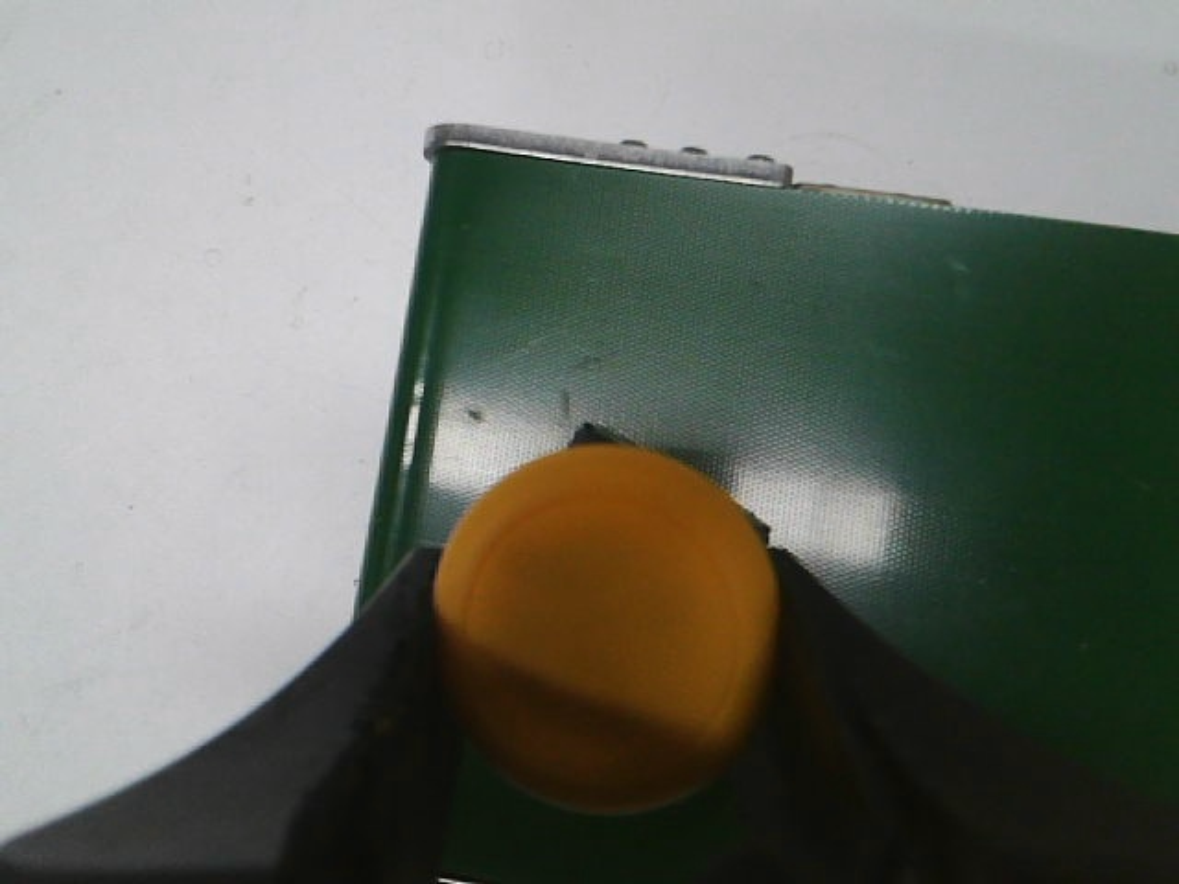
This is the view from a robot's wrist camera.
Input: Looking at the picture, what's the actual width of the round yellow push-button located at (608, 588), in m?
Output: 0.038 m
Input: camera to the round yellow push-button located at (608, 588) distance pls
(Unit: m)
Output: 0.101 m
